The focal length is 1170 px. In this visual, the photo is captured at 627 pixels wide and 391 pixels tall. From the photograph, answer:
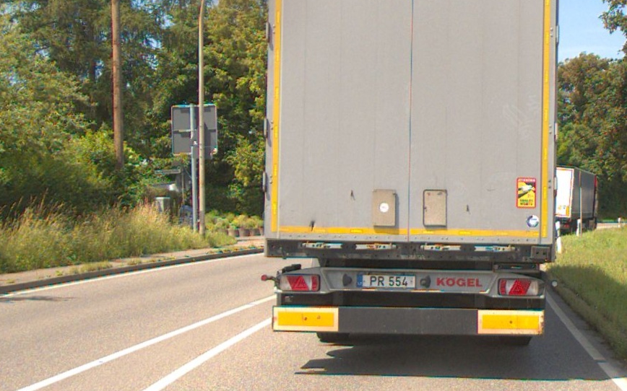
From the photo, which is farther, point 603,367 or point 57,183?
point 57,183

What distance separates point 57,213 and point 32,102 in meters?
3.33

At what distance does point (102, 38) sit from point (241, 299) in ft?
75.2

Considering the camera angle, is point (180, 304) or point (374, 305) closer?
point (374, 305)

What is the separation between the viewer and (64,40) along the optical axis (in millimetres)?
38712

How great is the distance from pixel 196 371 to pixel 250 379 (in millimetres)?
695

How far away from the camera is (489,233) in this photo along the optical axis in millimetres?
9904

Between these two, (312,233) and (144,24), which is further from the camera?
(144,24)

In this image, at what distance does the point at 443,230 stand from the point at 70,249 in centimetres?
1623

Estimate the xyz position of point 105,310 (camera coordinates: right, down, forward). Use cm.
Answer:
(-278, 149, 1620)

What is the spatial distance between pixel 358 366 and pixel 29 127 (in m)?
16.6

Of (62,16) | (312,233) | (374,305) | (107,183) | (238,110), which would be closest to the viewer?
(312,233)

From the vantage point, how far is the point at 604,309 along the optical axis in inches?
584

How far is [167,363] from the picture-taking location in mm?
11148

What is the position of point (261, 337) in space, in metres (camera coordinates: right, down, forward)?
(-0.58, 1.52, 13.20)

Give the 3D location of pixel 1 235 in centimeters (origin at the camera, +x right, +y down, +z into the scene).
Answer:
(-569, 70, 2218)

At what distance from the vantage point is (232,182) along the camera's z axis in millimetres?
61645

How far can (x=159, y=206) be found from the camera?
3697 centimetres

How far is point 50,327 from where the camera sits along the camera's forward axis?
1414 cm

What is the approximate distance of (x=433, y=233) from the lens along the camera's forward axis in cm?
995

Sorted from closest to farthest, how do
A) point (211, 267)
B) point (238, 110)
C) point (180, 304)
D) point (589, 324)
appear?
1. point (589, 324)
2. point (180, 304)
3. point (211, 267)
4. point (238, 110)

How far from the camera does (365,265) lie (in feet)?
40.9

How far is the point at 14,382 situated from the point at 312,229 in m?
2.73
